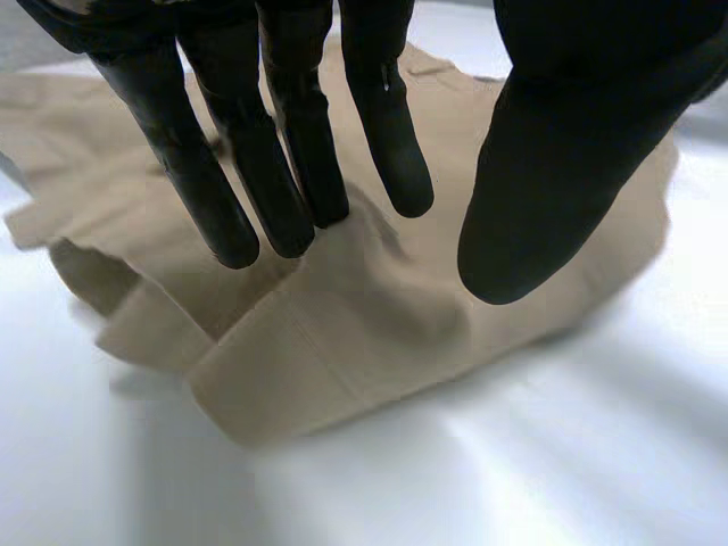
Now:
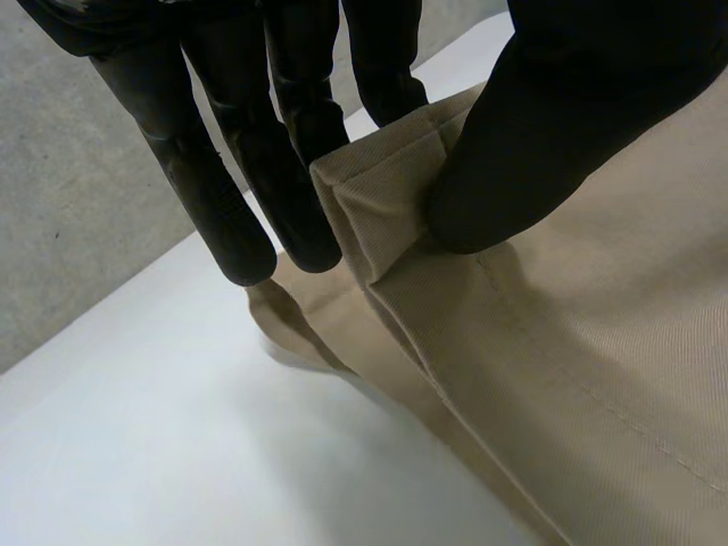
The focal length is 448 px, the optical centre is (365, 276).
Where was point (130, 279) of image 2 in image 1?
out of view
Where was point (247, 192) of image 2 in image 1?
hidden
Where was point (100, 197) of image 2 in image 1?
out of view
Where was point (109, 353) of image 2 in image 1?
out of view
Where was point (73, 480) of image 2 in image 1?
out of view
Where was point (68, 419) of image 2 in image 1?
out of view
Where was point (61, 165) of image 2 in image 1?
out of view
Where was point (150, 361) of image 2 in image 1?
out of view
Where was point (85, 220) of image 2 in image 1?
out of view
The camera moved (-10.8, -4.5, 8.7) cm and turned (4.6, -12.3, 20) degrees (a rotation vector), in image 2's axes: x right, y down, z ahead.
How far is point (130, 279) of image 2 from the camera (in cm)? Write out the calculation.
Match in image 1: out of view, so can't triangulate
Estimated depth ≈ 62.8 cm
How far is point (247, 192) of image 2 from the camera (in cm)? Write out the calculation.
Match in image 1: hidden, so can't triangulate
Estimated depth ≈ 69.2 cm
